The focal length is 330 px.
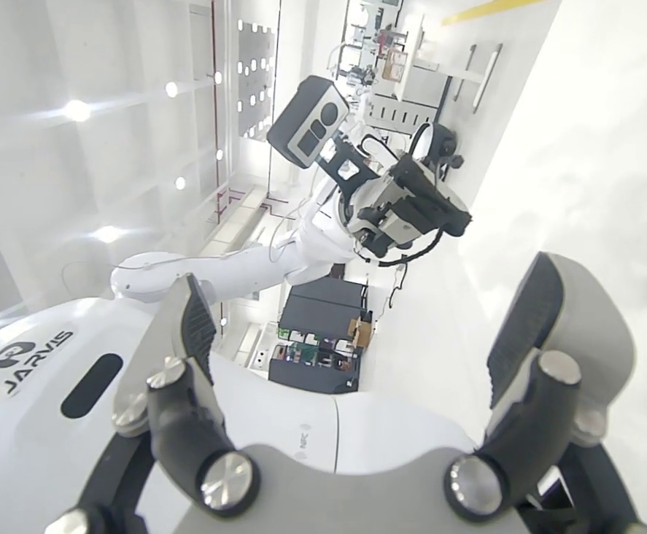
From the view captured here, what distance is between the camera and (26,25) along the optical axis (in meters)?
3.561

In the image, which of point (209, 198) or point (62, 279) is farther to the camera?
point (209, 198)

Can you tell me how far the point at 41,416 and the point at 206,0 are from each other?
766.2cm

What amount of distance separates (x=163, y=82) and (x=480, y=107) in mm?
5122

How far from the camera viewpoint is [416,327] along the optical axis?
2.983 meters

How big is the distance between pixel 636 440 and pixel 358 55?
7218mm

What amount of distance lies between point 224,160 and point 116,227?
2.867 meters

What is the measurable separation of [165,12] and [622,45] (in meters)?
6.612

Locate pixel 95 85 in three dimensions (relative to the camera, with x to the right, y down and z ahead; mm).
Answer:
(-2867, -2331, 4364)

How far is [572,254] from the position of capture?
0.337 meters

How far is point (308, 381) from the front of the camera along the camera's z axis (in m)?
4.634

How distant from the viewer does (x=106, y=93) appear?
14.846 feet

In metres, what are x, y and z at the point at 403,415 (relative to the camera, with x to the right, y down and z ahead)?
(0.115, 0.209, 0.459)

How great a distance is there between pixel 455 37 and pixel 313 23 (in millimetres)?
4129

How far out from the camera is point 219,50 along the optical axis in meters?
6.454

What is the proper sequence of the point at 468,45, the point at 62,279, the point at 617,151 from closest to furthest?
the point at 617,151 → the point at 468,45 → the point at 62,279

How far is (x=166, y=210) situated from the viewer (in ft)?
20.037

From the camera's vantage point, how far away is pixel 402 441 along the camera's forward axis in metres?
0.426

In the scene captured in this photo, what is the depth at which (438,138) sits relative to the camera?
265.5 cm

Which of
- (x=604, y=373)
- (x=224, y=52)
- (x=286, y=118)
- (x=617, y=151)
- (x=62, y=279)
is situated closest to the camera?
(x=604, y=373)

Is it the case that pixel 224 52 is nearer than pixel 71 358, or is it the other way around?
pixel 71 358

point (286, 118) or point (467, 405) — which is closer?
point (286, 118)

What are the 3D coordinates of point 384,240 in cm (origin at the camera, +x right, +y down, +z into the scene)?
(4.8, -2.1, 24.5)
